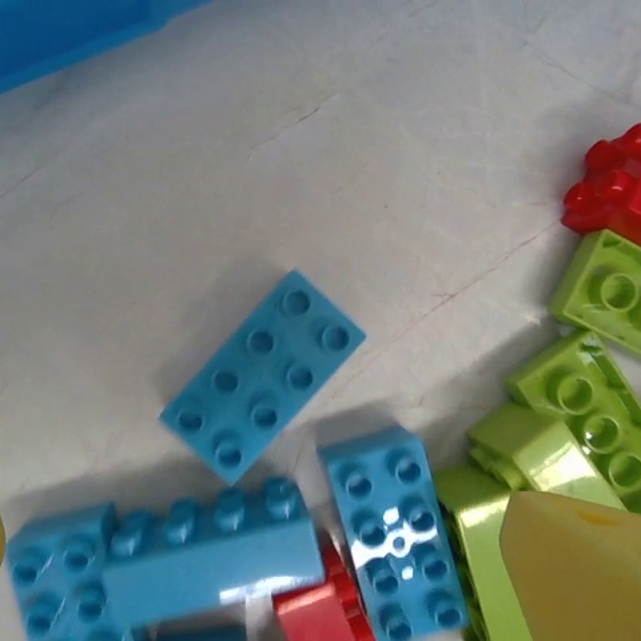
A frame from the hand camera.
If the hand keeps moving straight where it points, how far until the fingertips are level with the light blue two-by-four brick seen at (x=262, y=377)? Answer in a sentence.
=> Counting only the direction the gripper points, the light blue two-by-four brick seen at (x=262, y=377) is ahead of the jaw tips by 7.0 cm.
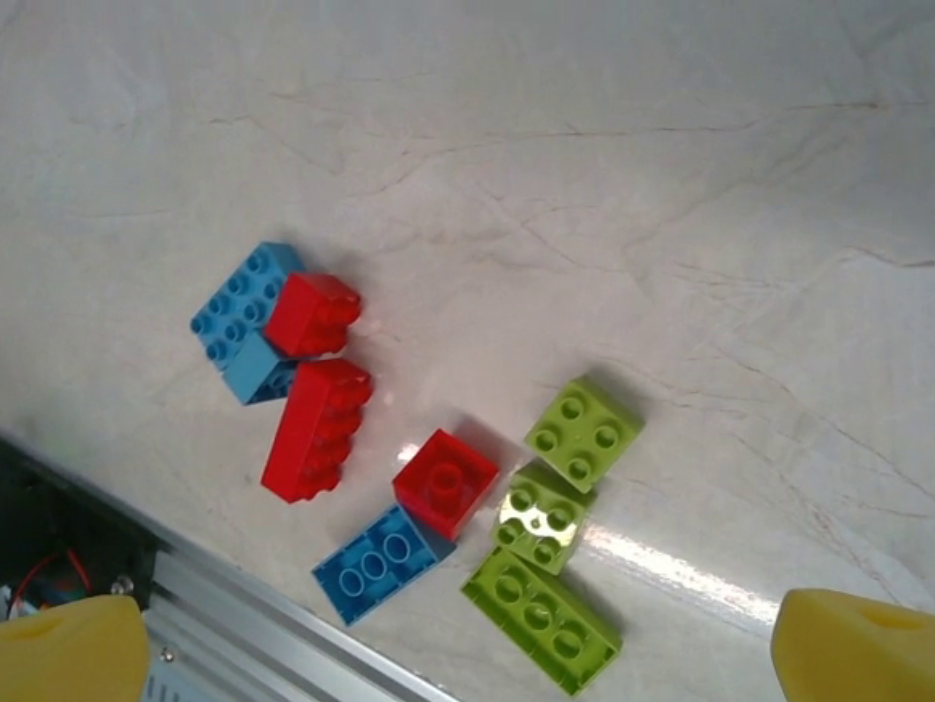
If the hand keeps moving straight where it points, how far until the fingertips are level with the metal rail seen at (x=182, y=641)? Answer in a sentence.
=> Counting only the direction the gripper points, the metal rail seen at (x=182, y=641) is ahead of the jaw tips by 20.3 cm.
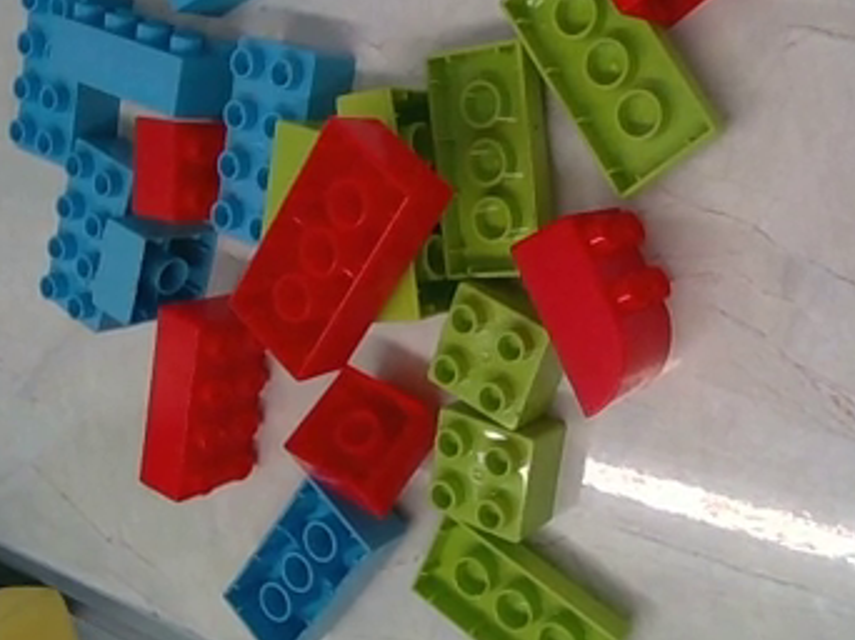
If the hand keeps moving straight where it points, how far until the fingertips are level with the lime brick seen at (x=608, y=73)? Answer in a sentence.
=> Counting only the direction the gripper points, the lime brick seen at (x=608, y=73) is ahead of the jaw tips by 18.4 cm.
